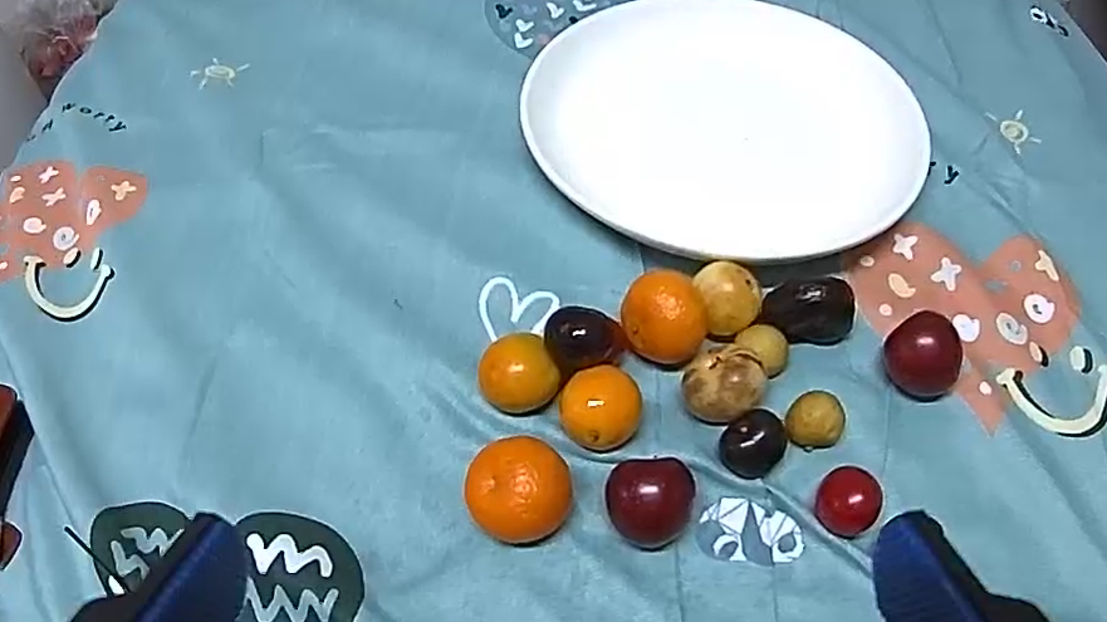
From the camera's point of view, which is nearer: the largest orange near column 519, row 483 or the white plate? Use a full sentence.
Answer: In the depth comparison of the largest orange near column 519, row 483 and the white plate, the closer one is the largest orange.
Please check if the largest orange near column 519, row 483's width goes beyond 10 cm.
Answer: Nope
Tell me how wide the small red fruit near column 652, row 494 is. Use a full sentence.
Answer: Side to side, the width of the small red fruit near column 652, row 494 is about 3.7 cm.
